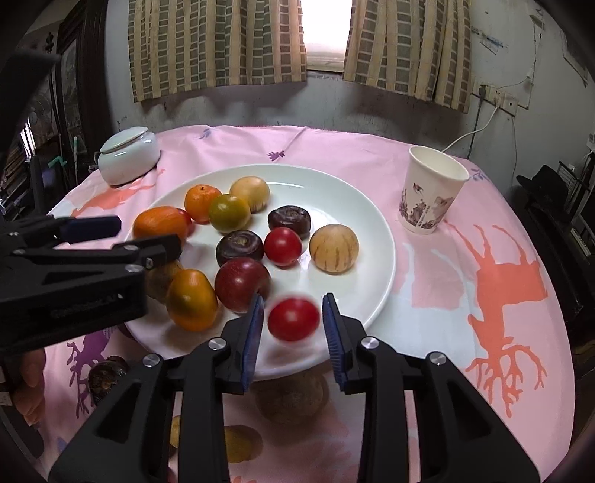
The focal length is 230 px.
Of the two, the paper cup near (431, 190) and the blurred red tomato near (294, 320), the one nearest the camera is the blurred red tomato.
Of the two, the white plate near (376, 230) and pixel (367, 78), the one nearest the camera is the white plate near (376, 230).
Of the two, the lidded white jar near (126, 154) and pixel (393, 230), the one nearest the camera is pixel (393, 230).
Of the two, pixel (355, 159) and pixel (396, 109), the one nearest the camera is pixel (355, 159).
